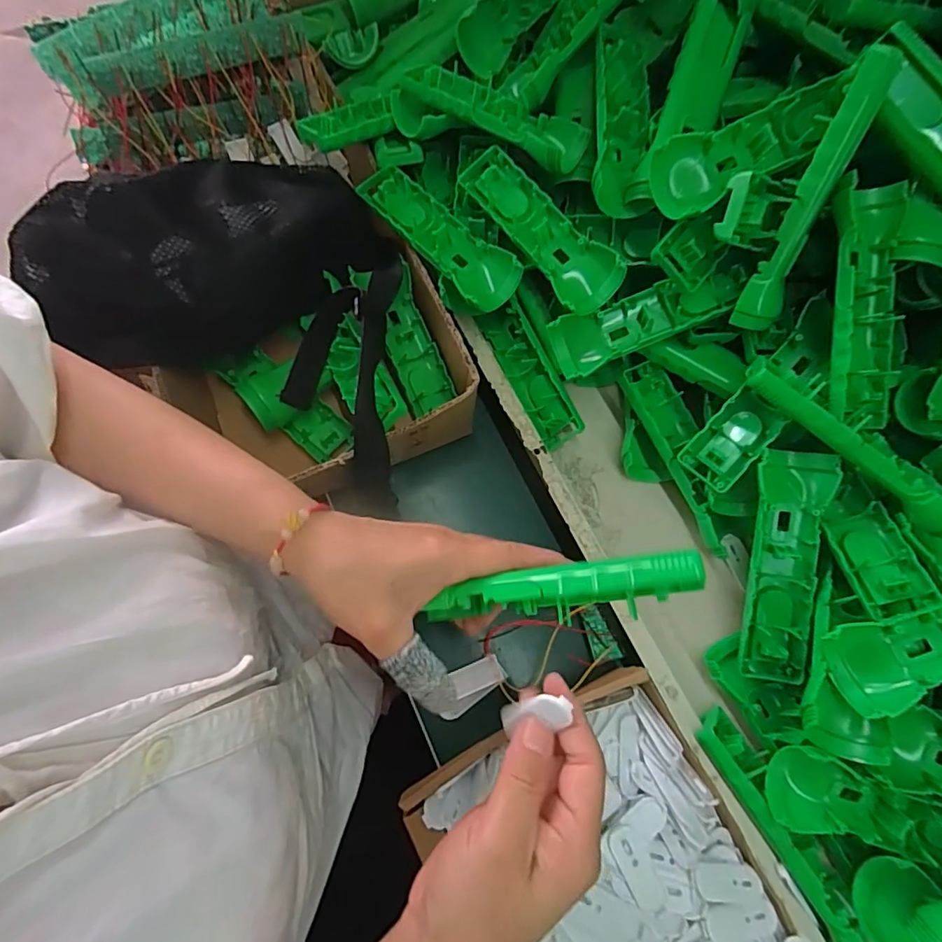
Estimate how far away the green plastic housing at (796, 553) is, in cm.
37.8
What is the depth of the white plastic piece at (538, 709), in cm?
26.0
